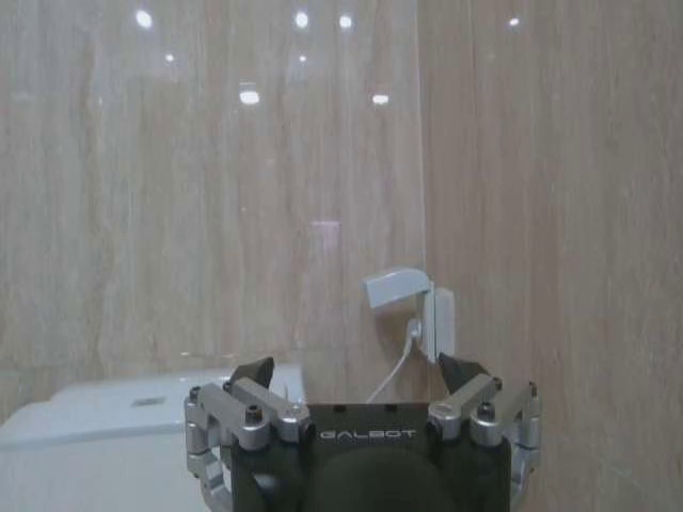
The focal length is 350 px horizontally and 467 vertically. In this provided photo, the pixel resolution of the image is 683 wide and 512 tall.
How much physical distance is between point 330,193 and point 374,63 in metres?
0.239

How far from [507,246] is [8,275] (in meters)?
0.906

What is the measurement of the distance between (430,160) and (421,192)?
6.3 centimetres

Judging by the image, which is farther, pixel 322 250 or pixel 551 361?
pixel 322 250

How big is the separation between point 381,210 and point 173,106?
46.8 centimetres

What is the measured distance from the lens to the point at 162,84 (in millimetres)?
725

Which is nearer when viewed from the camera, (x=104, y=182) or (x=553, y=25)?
(x=553, y=25)

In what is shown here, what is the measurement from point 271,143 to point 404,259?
33.8cm

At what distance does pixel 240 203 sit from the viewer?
720 mm

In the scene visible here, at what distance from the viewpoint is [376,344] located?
71.9 centimetres

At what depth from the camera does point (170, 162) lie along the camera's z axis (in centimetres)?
71.5

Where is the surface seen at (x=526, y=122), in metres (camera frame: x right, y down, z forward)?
(0.203, -0.116, 0.383)

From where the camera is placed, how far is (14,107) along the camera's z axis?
0.706 metres

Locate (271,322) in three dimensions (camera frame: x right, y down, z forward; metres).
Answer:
(-0.150, 0.095, 0.711)

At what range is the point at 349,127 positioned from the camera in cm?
74.4

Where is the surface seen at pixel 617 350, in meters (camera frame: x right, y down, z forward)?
(0.218, 0.054, 0.274)

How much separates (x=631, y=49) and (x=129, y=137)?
806 millimetres

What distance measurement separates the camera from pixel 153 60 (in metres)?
0.728

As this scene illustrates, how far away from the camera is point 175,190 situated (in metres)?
0.712

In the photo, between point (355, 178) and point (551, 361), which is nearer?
point (551, 361)

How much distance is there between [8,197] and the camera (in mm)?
691
